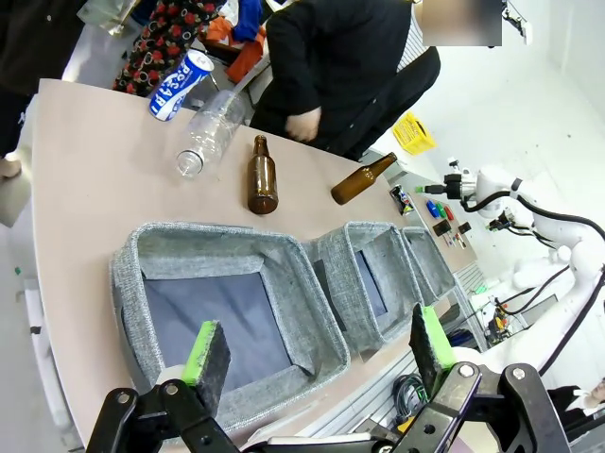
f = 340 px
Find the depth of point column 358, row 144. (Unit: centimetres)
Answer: Roughly 114.6 cm
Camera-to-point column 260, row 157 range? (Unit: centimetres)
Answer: Roughly 63.4 cm
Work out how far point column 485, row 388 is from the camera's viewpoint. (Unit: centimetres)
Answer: Roughly 9.0 cm
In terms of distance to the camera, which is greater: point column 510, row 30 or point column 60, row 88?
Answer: Point column 510, row 30
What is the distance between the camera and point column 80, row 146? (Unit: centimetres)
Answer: Roughly 39.4 cm
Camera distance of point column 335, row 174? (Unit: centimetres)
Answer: Roughly 96.2 cm
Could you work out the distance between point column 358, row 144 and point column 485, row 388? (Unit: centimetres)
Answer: Roughly 112.0 cm
